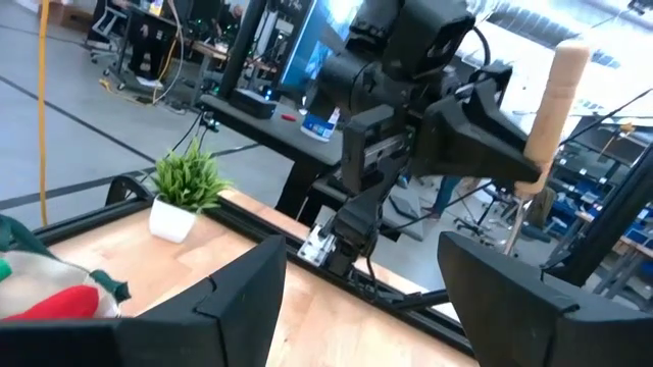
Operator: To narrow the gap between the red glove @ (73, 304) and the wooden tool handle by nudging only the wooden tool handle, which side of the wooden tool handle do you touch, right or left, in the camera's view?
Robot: right
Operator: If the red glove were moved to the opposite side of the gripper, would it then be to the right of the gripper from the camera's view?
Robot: yes
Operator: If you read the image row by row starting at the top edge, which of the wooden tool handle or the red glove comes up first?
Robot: the wooden tool handle
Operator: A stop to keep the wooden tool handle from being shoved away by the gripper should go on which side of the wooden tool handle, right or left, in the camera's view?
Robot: right
